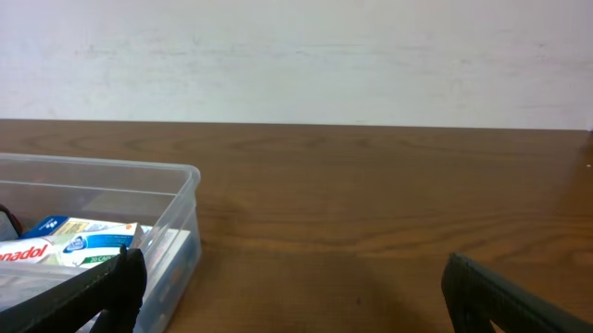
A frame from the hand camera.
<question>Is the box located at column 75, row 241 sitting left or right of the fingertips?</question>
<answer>My answer: left.</answer>
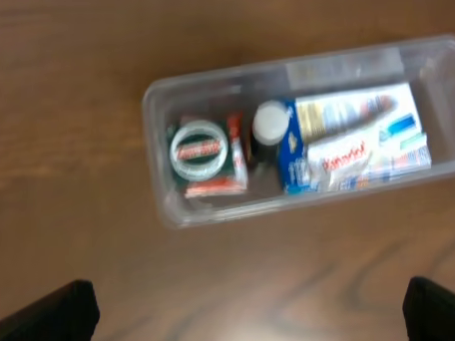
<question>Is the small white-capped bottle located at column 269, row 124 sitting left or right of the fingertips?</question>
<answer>My answer: right.</answer>
